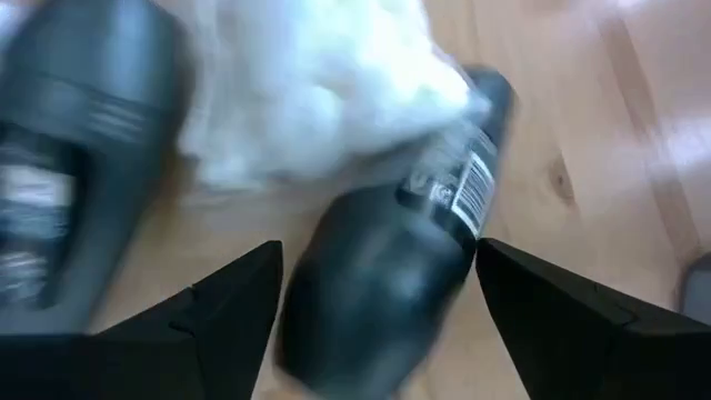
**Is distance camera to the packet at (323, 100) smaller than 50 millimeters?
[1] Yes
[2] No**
2

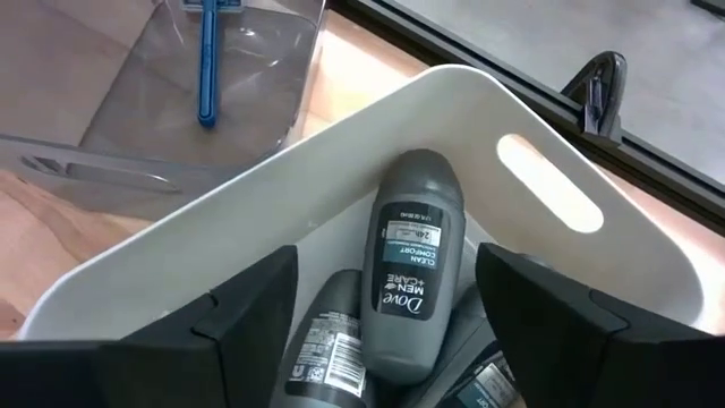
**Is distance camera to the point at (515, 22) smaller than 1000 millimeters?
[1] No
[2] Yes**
1

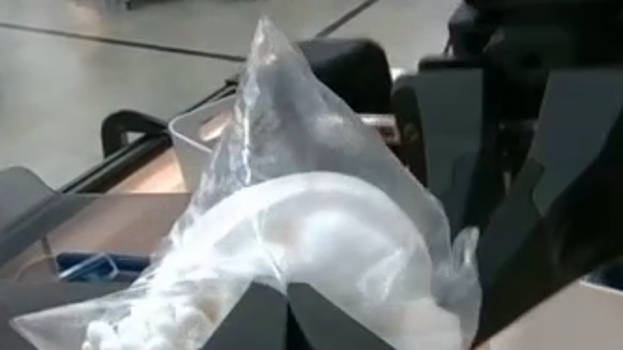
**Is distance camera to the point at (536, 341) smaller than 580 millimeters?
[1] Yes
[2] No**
1

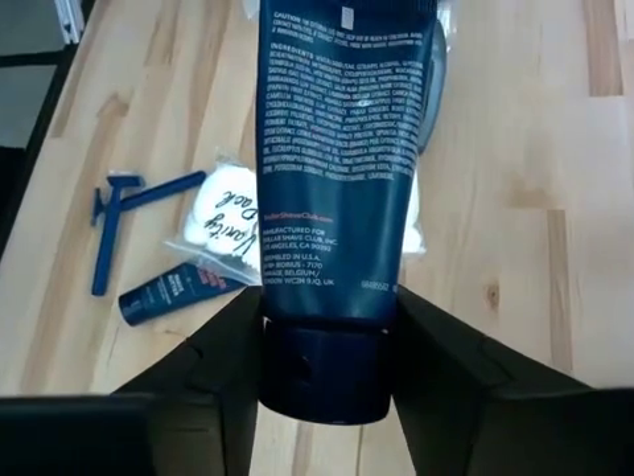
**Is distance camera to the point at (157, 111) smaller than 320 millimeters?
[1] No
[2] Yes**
1

